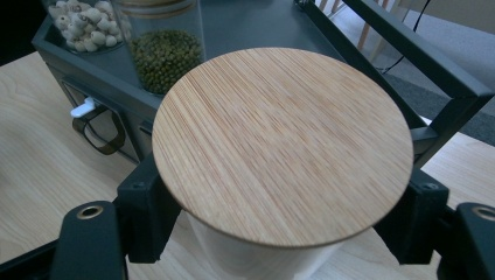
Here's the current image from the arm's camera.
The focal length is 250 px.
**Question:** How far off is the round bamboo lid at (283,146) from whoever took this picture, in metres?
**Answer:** It's about 0.066 m away.

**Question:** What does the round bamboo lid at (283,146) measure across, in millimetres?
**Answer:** Looks like 67 mm.

